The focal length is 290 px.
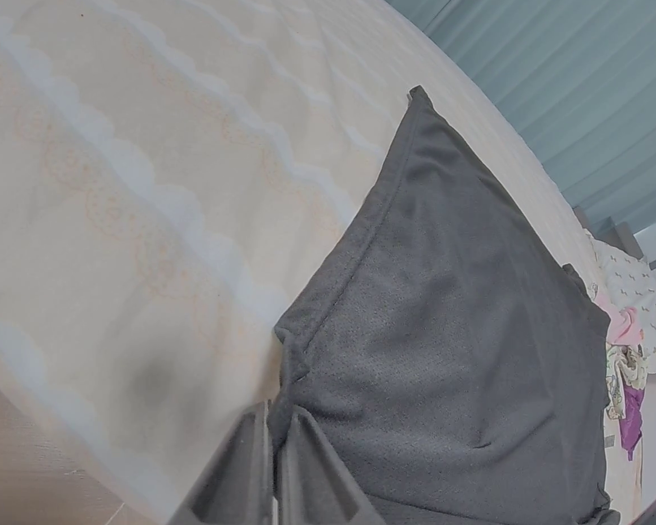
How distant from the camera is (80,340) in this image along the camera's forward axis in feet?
0.222

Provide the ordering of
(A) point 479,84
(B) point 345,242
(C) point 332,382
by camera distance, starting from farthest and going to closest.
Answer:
(A) point 479,84 → (B) point 345,242 → (C) point 332,382

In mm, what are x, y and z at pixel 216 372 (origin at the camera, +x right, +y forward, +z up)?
(-36, 88, -37)

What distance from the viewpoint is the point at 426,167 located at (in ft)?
0.859

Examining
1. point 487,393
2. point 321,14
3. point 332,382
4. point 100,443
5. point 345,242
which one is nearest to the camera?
point 100,443

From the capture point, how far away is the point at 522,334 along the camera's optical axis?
0.800ft

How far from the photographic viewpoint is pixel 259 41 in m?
0.197

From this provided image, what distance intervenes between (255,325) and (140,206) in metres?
0.062

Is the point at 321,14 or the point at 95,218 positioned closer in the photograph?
the point at 95,218

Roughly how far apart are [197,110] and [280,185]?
5.9cm

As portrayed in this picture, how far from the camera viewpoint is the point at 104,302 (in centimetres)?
7.5

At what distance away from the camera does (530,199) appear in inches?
21.12

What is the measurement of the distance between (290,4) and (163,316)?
38.6 centimetres

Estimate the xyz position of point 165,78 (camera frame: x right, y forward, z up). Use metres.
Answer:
(-0.083, 0.126, 0.101)

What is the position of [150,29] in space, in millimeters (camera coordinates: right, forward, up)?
(-107, 135, 152)

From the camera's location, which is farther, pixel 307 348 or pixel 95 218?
pixel 307 348

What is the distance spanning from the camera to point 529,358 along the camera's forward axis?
0.238 m

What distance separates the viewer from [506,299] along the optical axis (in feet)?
0.809

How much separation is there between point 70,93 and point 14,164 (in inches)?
1.82

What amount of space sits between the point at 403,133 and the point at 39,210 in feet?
0.904

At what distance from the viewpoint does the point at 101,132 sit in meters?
0.093

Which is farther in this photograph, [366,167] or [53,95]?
[366,167]

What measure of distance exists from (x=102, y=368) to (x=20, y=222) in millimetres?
59
